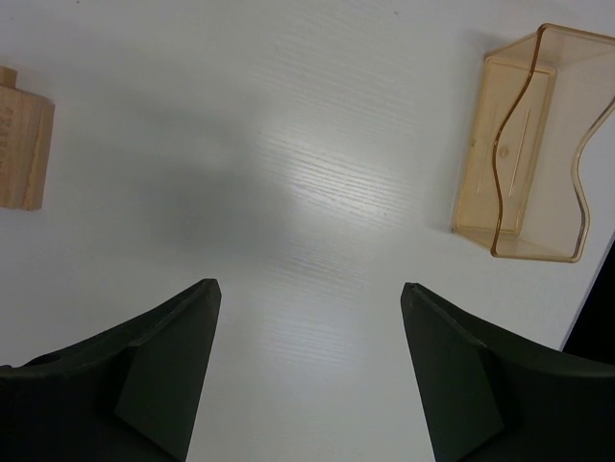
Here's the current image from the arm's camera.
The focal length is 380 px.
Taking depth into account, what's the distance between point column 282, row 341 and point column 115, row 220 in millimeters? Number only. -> 165
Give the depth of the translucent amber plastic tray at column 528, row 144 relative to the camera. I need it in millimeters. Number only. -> 330
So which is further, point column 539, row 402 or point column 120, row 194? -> point column 120, row 194
